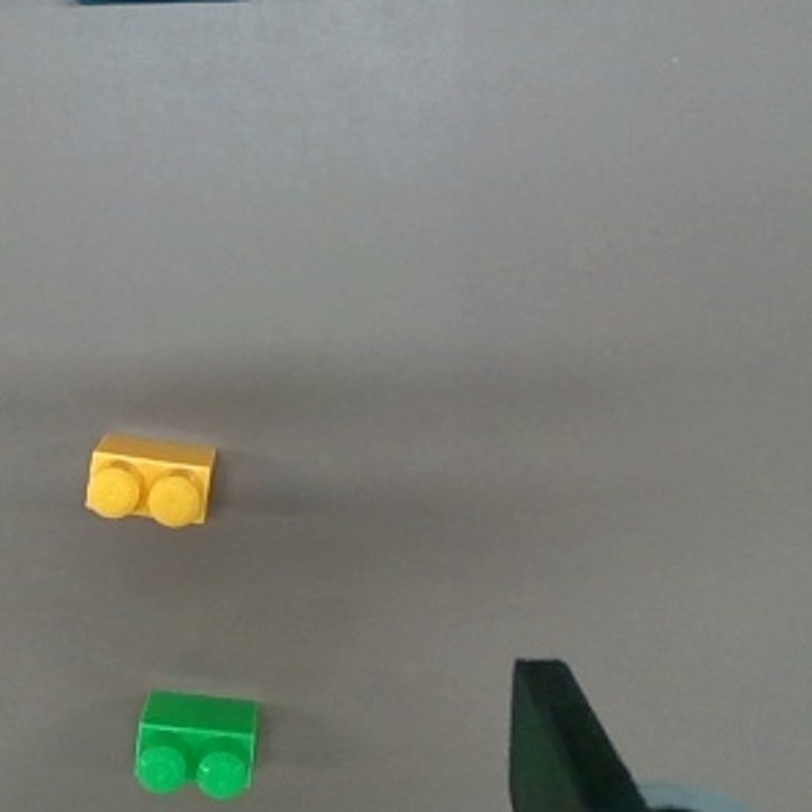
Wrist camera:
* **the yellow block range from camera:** 55 centimeters
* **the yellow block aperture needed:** 4 centimeters
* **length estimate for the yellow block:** 6 centimeters
